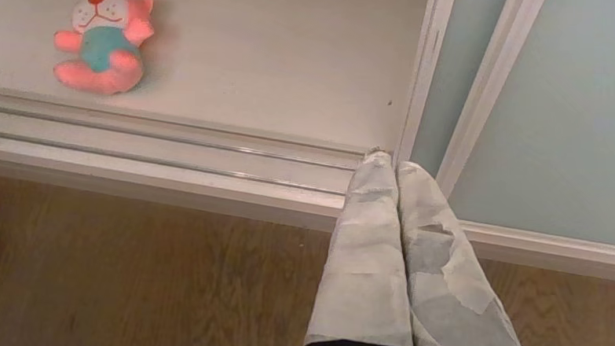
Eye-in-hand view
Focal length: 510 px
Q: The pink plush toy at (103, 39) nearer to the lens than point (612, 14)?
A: no
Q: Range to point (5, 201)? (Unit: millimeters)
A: The camera is 767 millimeters from point (5, 201).
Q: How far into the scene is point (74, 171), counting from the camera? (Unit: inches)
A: I'd say 29.0 inches.
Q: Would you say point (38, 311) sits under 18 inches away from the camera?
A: no
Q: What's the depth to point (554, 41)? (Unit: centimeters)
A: 37.5 centimeters or so.
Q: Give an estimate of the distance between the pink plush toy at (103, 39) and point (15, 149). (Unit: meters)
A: Around 0.196 meters.
